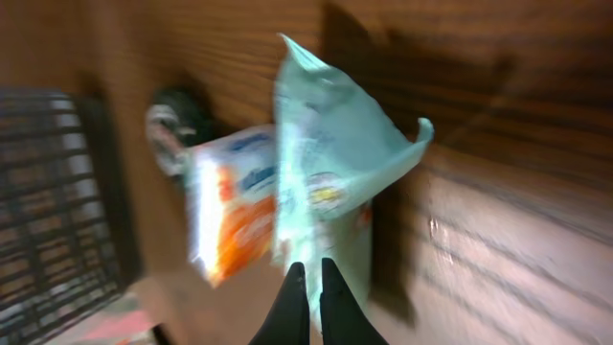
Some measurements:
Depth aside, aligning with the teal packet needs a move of 1.4 centimetres right and 3.4 centimetres up.
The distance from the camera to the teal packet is 10.0 centimetres.
